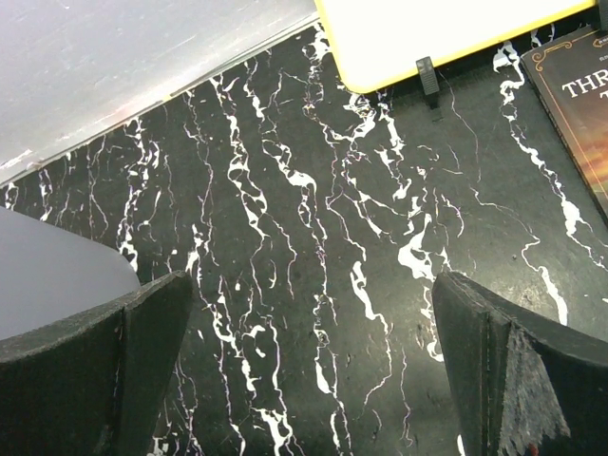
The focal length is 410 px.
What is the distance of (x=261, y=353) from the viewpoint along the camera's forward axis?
379 mm

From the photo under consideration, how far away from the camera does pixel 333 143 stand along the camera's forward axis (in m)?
0.408

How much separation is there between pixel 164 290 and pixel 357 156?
0.297m

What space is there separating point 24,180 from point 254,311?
410mm

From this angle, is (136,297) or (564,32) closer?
(136,297)

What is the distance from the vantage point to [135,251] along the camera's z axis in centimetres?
47.3

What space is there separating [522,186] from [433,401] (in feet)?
0.615

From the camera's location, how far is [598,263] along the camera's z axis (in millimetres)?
290

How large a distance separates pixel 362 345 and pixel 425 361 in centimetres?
5.3

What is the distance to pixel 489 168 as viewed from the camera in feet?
1.117

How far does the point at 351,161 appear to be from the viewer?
395mm

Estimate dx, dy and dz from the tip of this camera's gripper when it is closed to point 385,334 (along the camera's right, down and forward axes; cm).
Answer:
(6.5, 7.1, 19.0)

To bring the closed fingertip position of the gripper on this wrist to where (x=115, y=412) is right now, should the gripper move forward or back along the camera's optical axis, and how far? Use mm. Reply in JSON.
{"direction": "back", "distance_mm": 52}

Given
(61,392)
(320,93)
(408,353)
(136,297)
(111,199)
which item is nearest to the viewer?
(61,392)

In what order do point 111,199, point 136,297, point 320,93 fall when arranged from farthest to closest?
point 111,199, point 320,93, point 136,297

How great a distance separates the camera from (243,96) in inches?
18.56

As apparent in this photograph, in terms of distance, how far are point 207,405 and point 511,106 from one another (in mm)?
385

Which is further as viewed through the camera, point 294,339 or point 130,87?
point 130,87

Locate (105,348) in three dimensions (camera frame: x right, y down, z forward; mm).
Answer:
(-43, 26, 93)

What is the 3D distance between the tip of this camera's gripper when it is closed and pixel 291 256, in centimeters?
24.5

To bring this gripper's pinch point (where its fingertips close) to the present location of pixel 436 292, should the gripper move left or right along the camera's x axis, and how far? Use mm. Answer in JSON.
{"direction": "right", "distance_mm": 44}

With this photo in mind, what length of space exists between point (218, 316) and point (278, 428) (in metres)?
0.118

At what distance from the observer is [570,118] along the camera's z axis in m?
0.316

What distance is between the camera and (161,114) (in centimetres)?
51.5

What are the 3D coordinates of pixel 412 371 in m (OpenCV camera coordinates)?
(0.088, 0.116, 0.323)

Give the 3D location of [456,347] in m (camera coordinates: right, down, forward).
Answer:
(0.046, 0.036, 0.121)

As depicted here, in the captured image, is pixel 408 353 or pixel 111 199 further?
pixel 111 199
